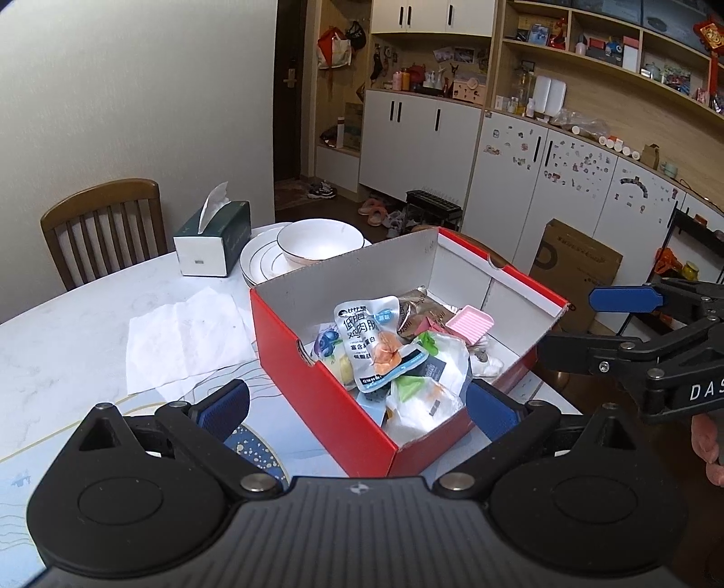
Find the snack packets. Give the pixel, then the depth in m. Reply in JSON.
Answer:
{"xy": [378, 348], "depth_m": 0.320}

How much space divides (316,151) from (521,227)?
203.7 centimetres

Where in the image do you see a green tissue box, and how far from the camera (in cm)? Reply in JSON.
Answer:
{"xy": [212, 244], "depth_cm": 47.0}

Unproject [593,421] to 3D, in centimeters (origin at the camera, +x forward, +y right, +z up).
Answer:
(7.3, 6.5, -3.3)

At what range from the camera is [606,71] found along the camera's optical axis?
3.678 feet

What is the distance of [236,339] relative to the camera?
0.403 metres

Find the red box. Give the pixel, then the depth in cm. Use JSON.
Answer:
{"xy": [316, 388], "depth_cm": 26.1}

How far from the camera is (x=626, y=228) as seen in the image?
127.8cm

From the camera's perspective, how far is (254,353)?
39.0cm

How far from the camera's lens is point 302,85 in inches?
102.79

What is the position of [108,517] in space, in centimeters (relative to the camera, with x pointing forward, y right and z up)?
(4.0, -4.6, -4.0)

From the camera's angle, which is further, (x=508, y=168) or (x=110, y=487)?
(x=508, y=168)

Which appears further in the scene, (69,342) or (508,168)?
(508,168)

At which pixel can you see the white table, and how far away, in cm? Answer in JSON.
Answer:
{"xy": [68, 343], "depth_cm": 35.4}

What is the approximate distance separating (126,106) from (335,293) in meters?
1.018

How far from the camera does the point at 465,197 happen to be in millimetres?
1977

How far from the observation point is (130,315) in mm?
418

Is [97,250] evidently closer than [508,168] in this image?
Yes

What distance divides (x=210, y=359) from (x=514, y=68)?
222.5cm

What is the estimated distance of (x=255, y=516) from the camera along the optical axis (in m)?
0.050

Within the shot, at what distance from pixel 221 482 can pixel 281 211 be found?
8.874 feet

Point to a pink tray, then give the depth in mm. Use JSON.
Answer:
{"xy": [470, 322], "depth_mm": 384}
